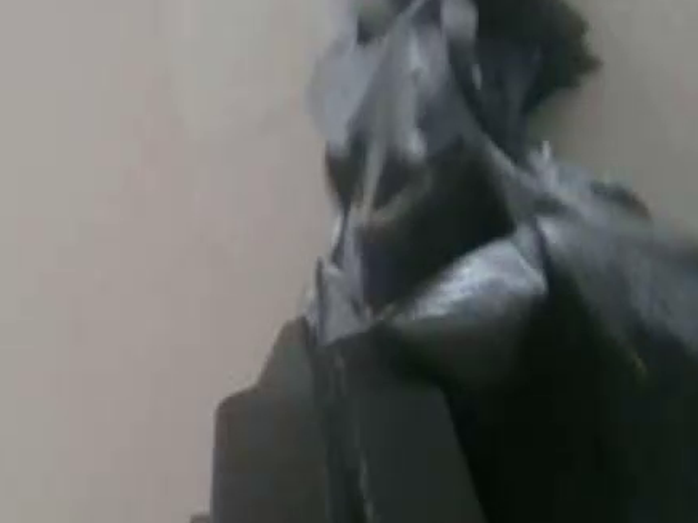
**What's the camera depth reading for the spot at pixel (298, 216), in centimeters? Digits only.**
21.3

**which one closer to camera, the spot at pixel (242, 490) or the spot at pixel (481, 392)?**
spot at pixel (242, 490)

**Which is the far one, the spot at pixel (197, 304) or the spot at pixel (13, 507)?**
spot at pixel (13, 507)

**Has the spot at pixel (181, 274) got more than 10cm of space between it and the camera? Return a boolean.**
true

